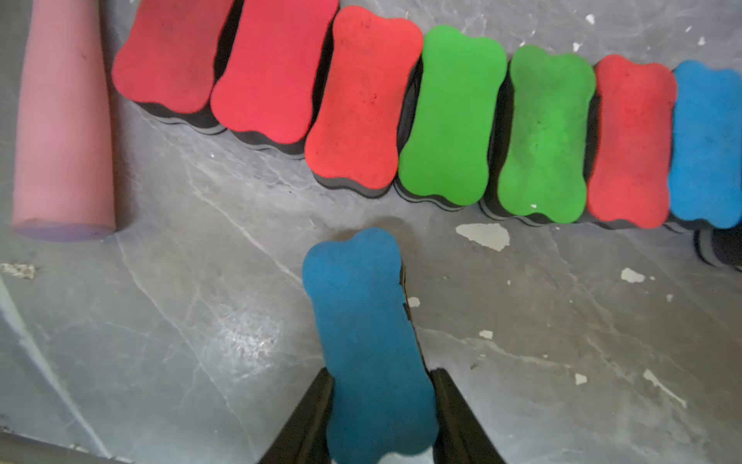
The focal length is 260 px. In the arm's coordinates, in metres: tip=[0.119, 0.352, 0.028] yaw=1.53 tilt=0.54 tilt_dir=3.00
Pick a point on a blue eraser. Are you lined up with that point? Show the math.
Blue eraser: pixel (362, 304)
Spot straight below the gripper: (380, 382)
Offset right in the image ≈ -0.006 m
Offset up in the image ≈ 0.027 m
Image right, in the arm's axes = (cos(yaw), sin(yaw)) = (cos(1.53), sin(1.53)) = (0.041, 0.999)
Image up, in the arm's axes = (-sin(yaw), cos(yaw)) = (-0.999, 0.041)
Move = offset right · image right + offset up · image up = -0.006 · (0.041, 0.999) + 0.027 · (-0.999, 0.041) = (-0.027, -0.005) m
Goal = tip + move = (0.119, 0.352) + (-0.027, -0.005) = (0.092, 0.347) m
Distance to move = √((-0.027)² + (-0.005)²) = 0.027 m
Lined up (within 0.02 m)? 0.027 ≥ 0.02, so no
